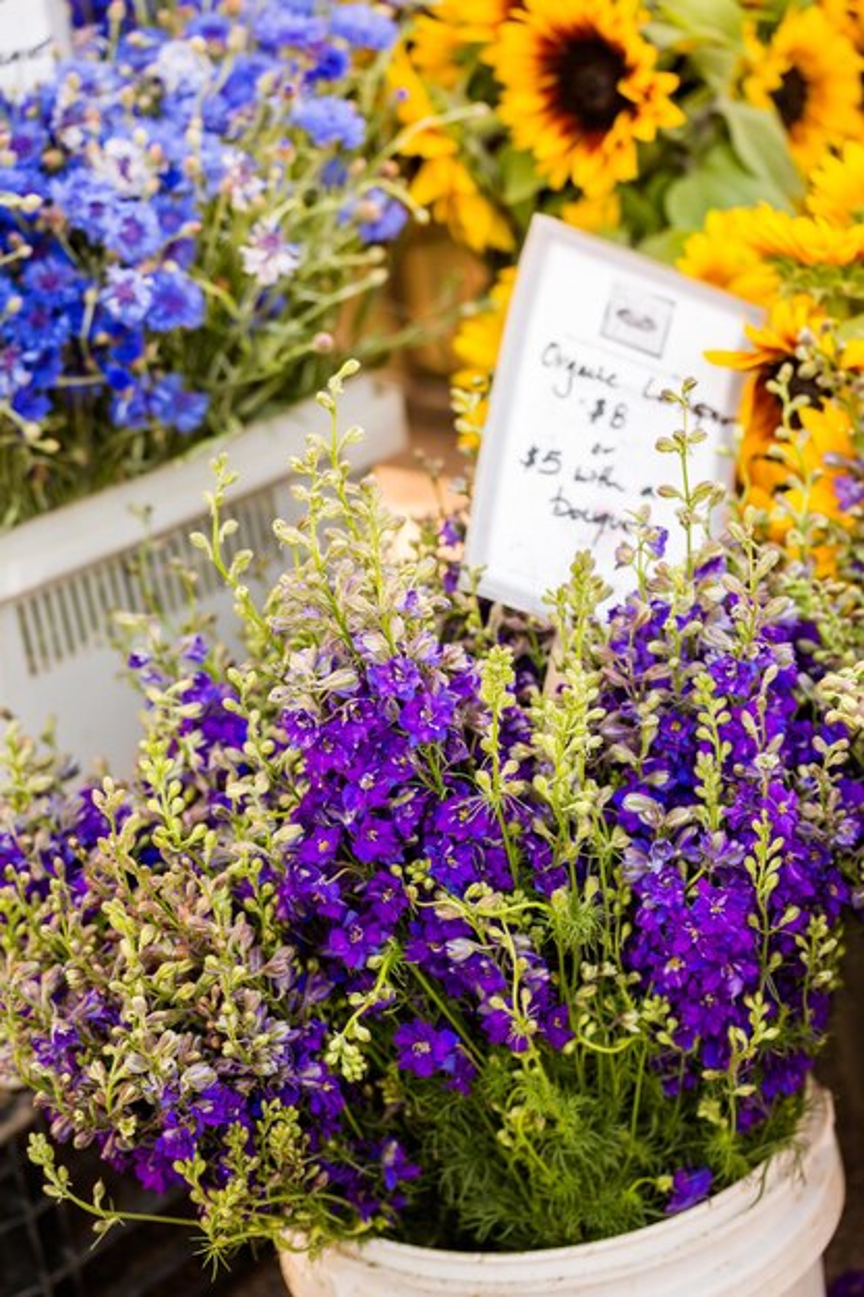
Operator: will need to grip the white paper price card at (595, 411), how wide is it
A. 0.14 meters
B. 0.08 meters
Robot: A. 0.14 meters
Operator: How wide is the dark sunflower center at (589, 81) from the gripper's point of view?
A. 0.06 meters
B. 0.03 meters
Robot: A. 0.06 meters
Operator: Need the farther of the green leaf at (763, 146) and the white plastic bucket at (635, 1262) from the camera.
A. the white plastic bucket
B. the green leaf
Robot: B. the green leaf
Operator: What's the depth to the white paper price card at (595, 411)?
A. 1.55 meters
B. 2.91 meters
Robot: A. 1.55 meters
